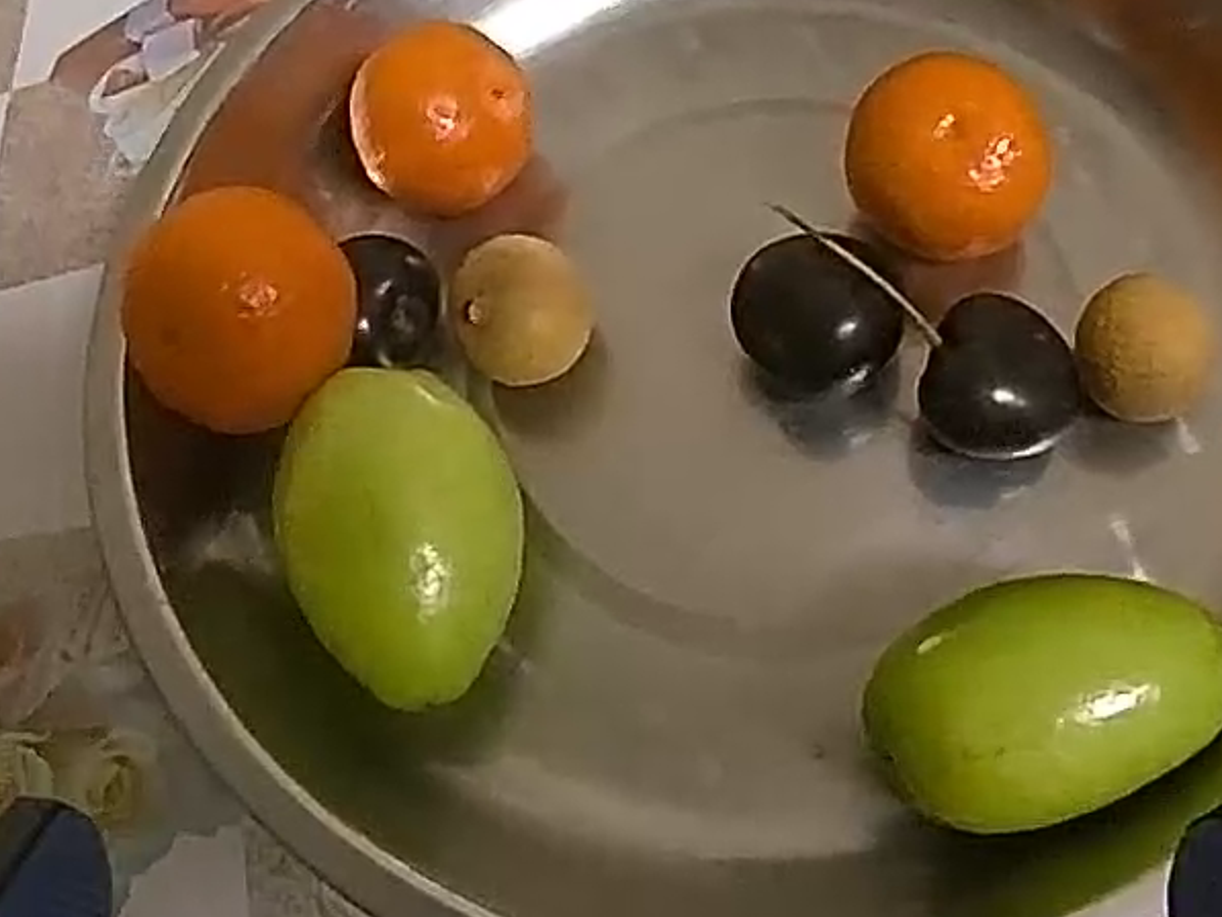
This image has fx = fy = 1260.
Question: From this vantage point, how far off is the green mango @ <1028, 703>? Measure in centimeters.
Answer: 16.1

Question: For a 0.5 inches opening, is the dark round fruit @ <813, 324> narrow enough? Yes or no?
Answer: no

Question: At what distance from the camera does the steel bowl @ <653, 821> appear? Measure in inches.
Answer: 7.6

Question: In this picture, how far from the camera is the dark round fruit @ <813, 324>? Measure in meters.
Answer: 0.203

